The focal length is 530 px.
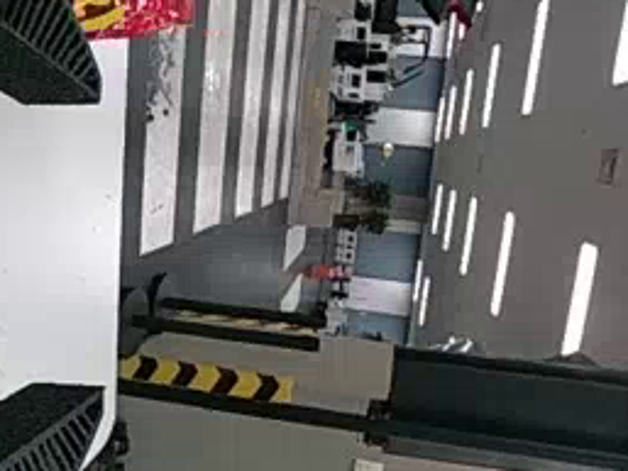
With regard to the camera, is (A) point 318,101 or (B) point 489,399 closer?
(B) point 489,399

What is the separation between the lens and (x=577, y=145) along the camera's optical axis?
14.786ft

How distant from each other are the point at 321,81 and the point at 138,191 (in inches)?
211.62

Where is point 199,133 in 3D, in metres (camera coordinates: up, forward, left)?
(0.601, 3.096, 0.675)

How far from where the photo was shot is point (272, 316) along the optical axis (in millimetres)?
2715

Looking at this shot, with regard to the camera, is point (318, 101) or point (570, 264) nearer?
point (570, 264)

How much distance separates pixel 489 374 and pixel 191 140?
82.51 inches

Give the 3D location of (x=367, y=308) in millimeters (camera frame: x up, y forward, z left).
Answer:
(-1957, 14194, -1417)

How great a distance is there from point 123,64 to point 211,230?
3.012m

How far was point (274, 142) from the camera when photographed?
17.548 feet

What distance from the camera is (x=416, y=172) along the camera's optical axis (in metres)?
13.555

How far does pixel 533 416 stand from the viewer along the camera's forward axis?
151.8 centimetres

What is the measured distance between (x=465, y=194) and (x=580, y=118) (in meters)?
4.741

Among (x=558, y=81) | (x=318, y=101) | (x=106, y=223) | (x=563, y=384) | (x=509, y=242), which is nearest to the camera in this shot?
(x=106, y=223)

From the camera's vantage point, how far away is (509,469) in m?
1.613

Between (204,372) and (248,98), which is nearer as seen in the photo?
(204,372)

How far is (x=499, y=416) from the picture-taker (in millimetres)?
1522

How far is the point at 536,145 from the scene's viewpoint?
18.539ft

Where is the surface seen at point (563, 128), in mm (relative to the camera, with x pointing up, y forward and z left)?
(986, 4922, -2279)

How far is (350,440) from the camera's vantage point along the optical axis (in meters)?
2.309

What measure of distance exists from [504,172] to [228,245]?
13.982 feet

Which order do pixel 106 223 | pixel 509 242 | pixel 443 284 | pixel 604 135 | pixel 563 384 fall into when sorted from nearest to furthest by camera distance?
1. pixel 106 223
2. pixel 563 384
3. pixel 604 135
4. pixel 509 242
5. pixel 443 284

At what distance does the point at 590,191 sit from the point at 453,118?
26.573ft
